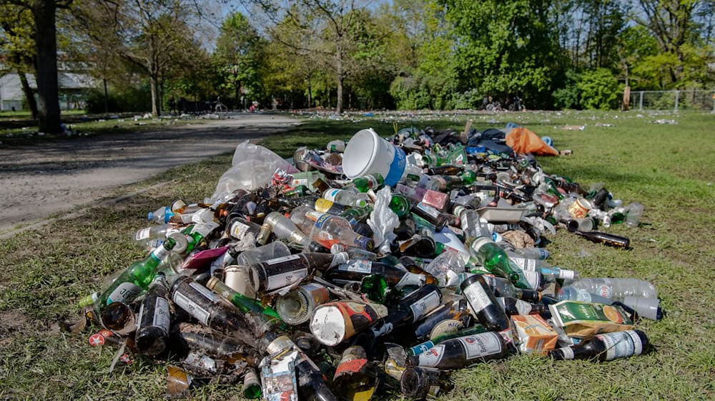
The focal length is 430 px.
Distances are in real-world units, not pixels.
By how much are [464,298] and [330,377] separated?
2.90 ft

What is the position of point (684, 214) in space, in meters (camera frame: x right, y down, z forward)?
(3.59, 0.15, 4.73)

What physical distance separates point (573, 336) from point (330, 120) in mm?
17575

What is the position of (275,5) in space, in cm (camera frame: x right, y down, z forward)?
(-269, -639, 1415)

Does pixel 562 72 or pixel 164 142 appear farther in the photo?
pixel 562 72

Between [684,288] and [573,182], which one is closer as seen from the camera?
[684,288]

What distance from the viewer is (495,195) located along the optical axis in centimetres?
434

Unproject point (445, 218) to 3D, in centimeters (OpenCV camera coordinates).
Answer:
(70, 14, 341)

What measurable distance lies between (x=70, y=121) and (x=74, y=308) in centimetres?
2217

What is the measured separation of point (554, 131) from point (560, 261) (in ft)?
38.3

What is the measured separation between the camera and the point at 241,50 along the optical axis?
1601 inches

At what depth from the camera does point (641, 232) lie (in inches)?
163

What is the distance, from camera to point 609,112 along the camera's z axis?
2636 cm

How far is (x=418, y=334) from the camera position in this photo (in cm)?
222

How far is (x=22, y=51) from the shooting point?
834 inches

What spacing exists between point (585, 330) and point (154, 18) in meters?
15.3

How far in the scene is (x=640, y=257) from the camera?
3.48 m

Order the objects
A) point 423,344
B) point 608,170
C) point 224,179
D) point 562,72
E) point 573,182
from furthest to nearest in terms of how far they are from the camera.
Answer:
point 562,72, point 608,170, point 573,182, point 224,179, point 423,344

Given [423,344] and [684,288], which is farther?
[684,288]

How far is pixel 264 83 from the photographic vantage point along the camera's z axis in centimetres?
4131

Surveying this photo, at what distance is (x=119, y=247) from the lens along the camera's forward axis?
3.35 meters

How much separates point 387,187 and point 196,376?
6.04ft

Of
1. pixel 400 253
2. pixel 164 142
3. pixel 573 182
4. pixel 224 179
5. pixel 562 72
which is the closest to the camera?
pixel 400 253
